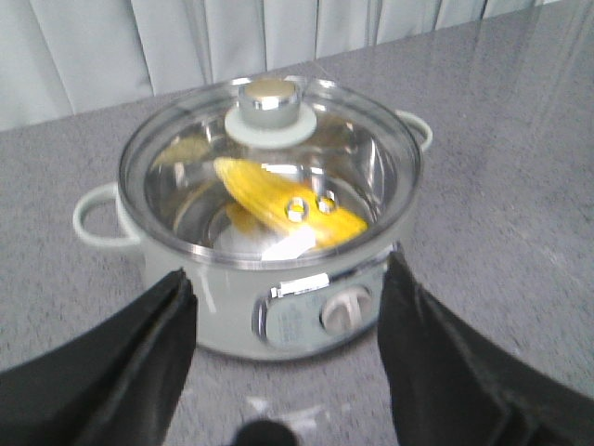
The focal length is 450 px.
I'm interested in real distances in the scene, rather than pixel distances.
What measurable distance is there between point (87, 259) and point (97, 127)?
0.830 feet

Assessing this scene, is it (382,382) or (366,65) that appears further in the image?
(366,65)

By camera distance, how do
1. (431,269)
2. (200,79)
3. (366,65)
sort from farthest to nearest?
(366,65)
(200,79)
(431,269)

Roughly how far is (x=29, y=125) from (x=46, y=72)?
86mm

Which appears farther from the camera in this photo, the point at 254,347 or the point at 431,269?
the point at 431,269

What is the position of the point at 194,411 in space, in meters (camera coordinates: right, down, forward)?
(-0.078, 0.158, 0.348)

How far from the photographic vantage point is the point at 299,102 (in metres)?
0.330

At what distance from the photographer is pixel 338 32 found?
0.791m

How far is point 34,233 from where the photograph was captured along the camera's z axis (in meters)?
0.491

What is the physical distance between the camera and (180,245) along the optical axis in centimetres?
29.1

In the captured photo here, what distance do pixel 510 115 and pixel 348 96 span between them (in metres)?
0.348

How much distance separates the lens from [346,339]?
13.89 inches

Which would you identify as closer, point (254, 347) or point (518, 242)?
point (254, 347)

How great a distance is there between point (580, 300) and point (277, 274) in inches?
12.04

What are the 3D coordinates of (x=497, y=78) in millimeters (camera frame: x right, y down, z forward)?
(320, -199, 737)

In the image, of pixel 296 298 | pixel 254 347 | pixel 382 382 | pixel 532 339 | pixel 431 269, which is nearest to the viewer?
pixel 296 298

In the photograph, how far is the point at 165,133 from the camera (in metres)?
0.396

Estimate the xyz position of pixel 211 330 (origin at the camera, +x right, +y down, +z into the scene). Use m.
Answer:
(-0.064, 0.094, 0.336)

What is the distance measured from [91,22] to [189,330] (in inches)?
23.97

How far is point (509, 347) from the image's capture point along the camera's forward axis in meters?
0.386

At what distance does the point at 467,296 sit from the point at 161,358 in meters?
0.385

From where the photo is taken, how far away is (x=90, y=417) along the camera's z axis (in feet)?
0.217

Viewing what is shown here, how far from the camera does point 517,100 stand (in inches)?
26.92
